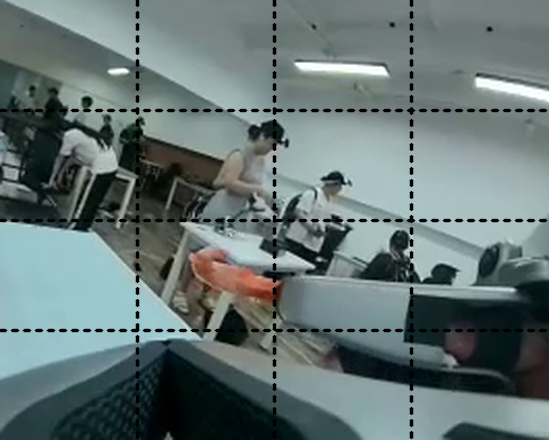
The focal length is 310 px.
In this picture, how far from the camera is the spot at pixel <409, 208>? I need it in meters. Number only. 4.61
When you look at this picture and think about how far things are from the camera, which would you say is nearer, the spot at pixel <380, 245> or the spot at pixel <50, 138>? spot at pixel <50, 138>
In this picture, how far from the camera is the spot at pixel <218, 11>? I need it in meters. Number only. 4.02
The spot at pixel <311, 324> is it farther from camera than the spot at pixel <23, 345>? no
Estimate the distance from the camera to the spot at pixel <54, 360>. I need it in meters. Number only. 0.44
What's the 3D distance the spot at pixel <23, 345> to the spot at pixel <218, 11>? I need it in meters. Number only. 4.88
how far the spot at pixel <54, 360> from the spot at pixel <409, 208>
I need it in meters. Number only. 4.77
